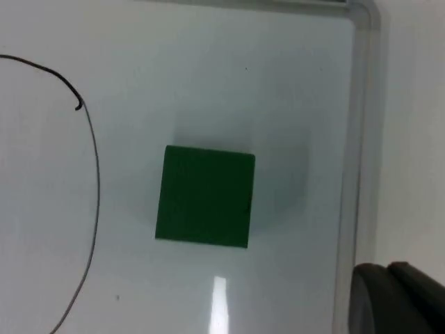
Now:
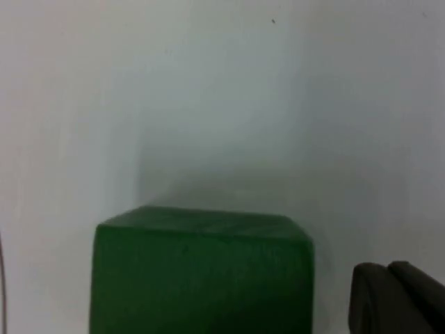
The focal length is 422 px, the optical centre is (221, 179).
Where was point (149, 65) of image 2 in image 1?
[182, 83]
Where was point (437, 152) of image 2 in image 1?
[332, 134]
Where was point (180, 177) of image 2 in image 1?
[196, 143]
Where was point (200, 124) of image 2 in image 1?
[208, 115]
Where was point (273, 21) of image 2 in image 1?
[249, 63]
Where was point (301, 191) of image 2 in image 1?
[261, 153]
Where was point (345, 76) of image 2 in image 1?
[286, 94]
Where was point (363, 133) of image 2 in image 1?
[294, 123]
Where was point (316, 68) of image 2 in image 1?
[270, 89]
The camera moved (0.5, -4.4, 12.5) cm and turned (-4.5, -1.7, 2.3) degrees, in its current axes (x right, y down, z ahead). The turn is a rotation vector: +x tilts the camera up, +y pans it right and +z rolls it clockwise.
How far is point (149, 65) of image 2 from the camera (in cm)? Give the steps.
In image 1: (182, 83)
Lens distortion: small
With the camera's turn undone = (182, 83) rotated by (4.5, 1.7, -2.3) degrees = (189, 49)
Shift in x = 189 - 149 = 40 px
Pixels from centre = 189 - 221 = -32 px
Depth = (focal length * move right - pixels from centre * move ahead) / shift = (422 * 0.5 - (-32) * 12.5) / 40 = (211 - (-400)) / 40 = 611 / 40 = 15.3 cm
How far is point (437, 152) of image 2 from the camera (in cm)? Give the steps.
In image 1: (332, 134)
Lens distortion: small
With the camera's turn undone = (332, 134) rotated by (4.5, 1.7, -2.3) degrees = (344, 95)
Shift in x = 344 - 437 = -93 px
Pixels from centre = 344 - 221 = 123 px
Depth = (focal length * move right - pixels from centre * move ahead) / shift = (422 * 0.5 - 123 * 12.5) / (-93) = (211 - 1537.5) / (-93) = -1326.5 / (-93) = 14.3 cm
